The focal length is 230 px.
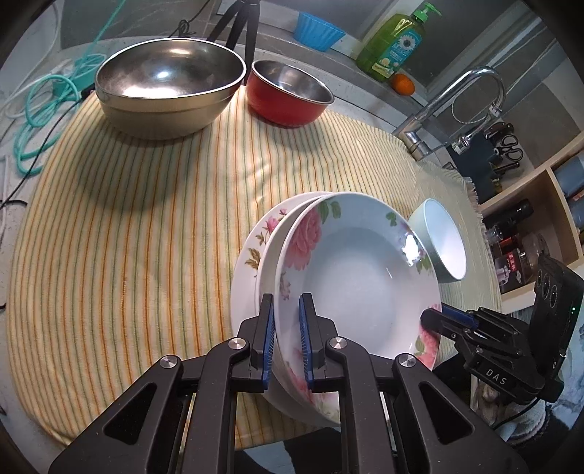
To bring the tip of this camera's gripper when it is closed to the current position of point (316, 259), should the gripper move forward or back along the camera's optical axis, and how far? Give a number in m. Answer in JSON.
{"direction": "forward", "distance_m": 0.025}

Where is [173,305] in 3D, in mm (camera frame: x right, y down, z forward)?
(-79, 44, 136)

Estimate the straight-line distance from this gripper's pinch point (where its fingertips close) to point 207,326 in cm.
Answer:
6.1

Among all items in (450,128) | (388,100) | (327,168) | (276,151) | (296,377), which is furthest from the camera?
(450,128)

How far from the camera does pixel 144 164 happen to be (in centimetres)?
15.9

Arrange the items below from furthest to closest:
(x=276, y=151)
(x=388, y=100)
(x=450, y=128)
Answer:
(x=450, y=128)
(x=388, y=100)
(x=276, y=151)

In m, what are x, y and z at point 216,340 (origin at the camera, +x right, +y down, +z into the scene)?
(-0.050, 0.068, 0.140)

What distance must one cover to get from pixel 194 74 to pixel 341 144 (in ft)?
0.697

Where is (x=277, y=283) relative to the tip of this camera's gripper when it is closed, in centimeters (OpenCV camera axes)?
(-0.5, -1.3, -1.6)

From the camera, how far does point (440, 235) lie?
10.34 inches

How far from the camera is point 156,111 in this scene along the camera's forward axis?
118 millimetres

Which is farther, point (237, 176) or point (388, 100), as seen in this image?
point (388, 100)

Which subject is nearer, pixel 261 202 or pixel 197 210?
pixel 197 210

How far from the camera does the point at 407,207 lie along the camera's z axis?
0.304 metres

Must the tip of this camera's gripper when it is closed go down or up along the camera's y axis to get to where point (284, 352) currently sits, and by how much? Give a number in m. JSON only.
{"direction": "down", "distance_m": 0.020}

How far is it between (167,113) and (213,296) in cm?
13.8

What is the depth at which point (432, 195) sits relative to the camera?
14.93 inches

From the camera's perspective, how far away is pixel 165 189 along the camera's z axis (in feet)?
0.532

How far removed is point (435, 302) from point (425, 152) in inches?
13.35

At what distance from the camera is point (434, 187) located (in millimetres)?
399

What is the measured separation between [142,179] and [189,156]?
0.159ft

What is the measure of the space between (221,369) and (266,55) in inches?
19.28

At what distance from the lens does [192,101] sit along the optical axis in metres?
0.127

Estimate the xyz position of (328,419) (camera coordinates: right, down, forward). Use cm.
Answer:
(2.2, 9.8, 9.4)

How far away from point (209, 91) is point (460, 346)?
0.908 ft

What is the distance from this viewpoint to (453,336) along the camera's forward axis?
13.9 centimetres

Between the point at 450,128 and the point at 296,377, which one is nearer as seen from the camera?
the point at 296,377
